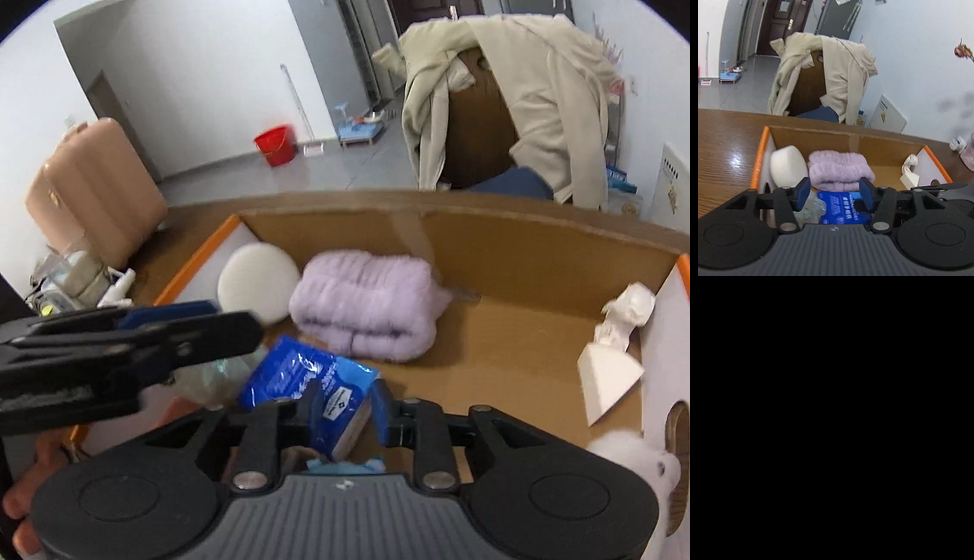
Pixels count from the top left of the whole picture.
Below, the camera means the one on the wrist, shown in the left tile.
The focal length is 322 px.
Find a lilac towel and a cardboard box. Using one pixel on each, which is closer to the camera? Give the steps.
Lilac towel: pixel (366, 311), depth ≈ 18.6 cm
Cardboard box: pixel (539, 241), depth ≈ 15.7 cm
Comparison: 15.7 < 18.6
Closer to the camera: cardboard box
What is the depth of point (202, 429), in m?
0.076
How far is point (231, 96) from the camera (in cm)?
230.8
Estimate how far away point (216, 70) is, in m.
2.089
